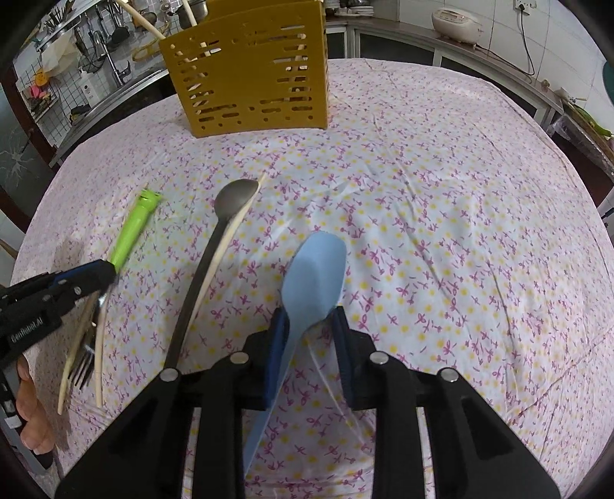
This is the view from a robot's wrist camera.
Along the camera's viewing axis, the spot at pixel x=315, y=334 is 12.2 centimetres out.
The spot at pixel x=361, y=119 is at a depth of 21.4 centimetres.
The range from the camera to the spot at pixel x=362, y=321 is 12.3 centimetres.
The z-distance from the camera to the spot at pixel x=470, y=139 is 19.4 centimetres.
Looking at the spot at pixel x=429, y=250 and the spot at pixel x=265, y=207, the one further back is the spot at pixel x=265, y=207.
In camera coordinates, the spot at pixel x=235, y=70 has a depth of 15.9 centimetres.
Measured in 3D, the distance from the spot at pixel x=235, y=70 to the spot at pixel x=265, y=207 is 13.7 centimetres.
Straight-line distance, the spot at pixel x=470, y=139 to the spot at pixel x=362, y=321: 23.4 centimetres.
